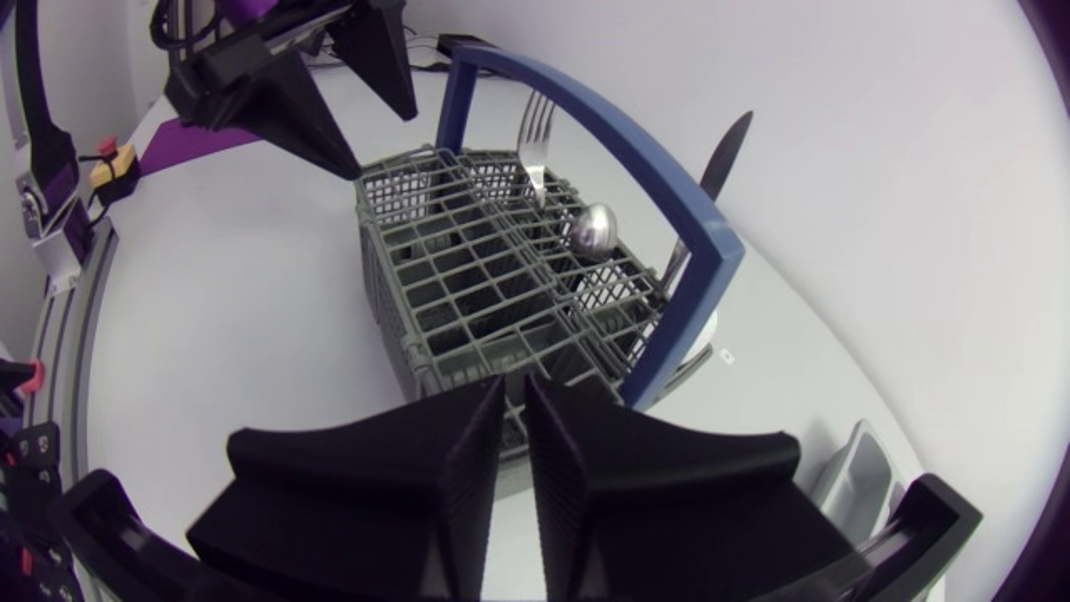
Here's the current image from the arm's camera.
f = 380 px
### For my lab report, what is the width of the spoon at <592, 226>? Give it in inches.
approximately 1.2 in

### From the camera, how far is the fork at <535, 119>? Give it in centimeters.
approximately 21.7 cm

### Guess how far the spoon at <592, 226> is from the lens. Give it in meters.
approximately 0.211 m

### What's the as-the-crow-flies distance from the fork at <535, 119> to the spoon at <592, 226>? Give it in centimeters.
approximately 7.5 cm

